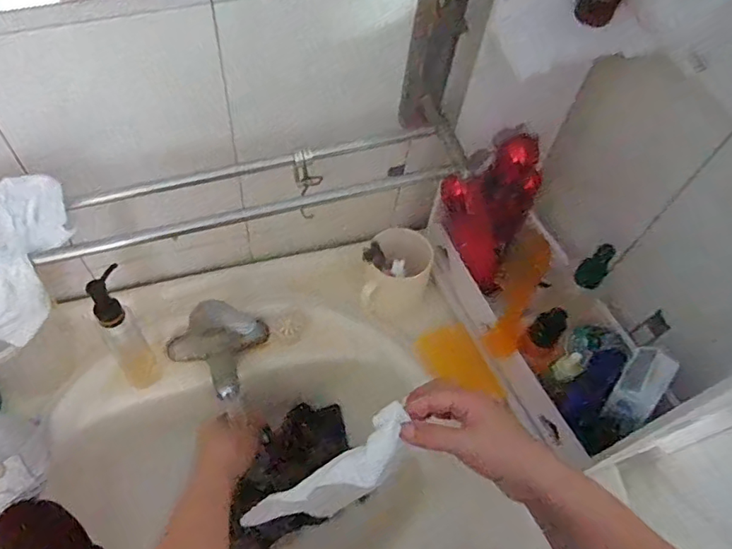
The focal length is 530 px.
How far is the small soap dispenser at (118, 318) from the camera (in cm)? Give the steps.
Edge pixels: (100, 276), (147, 387)
Actual size ≈ 12.9 cm
Size in pixels = √((147 − 100)² + (387 − 276)²) = 121 px
Depth = focal length × actual size / size in pixels = 530 × 12.9 / 121 = 56.5 cm
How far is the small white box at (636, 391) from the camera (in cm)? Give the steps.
Edge pixels: (669, 354), (619, 433)
Actual size ≈ 9.0 cm
Size in pixels = √((669 − 619)² + (433 − 354)²) = 93 px
Depth = focal length × actual size / size in pixels = 530 × 9.0 / 93 = 51.3 cm
